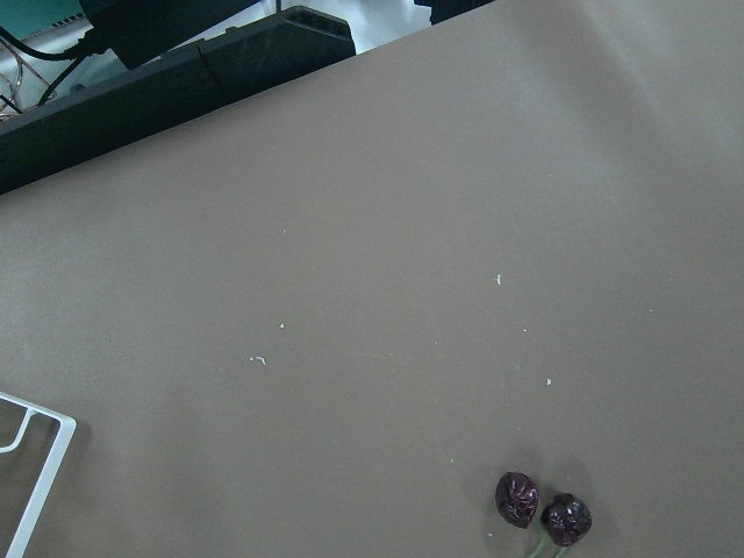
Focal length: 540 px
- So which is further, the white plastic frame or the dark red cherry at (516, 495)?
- The white plastic frame
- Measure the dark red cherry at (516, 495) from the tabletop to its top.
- 2.5 cm
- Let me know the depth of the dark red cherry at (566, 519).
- 29.4 cm
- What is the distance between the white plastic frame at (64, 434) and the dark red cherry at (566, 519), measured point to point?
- 30.9 cm
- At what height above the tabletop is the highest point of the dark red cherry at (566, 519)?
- 2.2 cm
